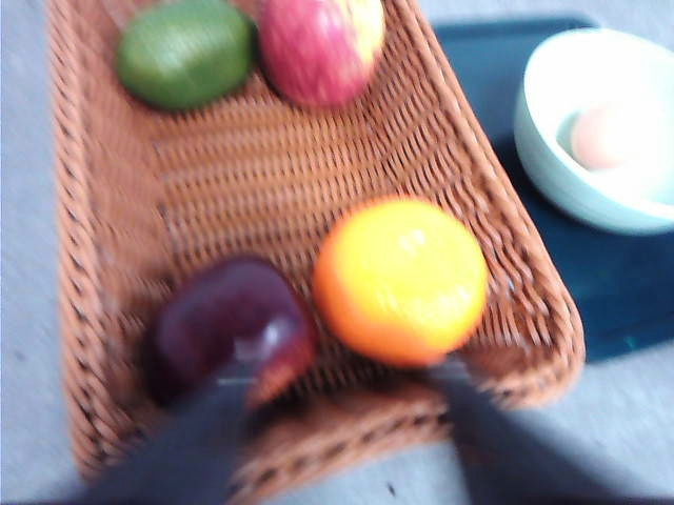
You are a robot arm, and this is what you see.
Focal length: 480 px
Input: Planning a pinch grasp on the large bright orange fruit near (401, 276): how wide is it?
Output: 7.3 centimeters.
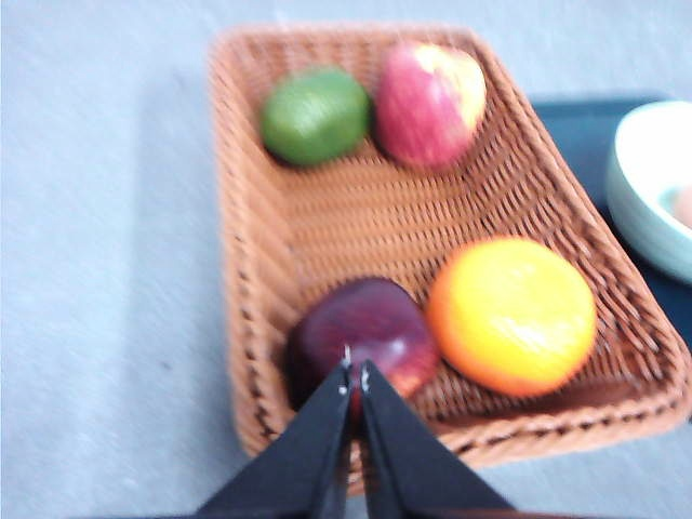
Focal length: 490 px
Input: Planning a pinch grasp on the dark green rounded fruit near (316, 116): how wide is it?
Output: 7.2 centimeters.
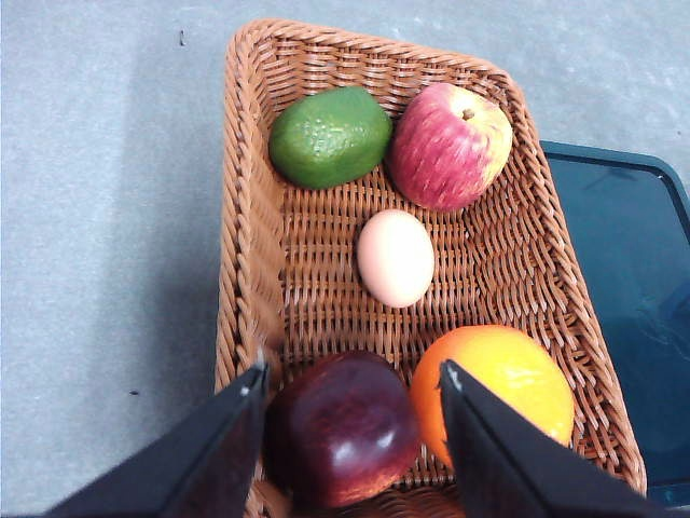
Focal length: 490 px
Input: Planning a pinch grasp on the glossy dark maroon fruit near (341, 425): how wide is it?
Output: 6.8 centimeters.
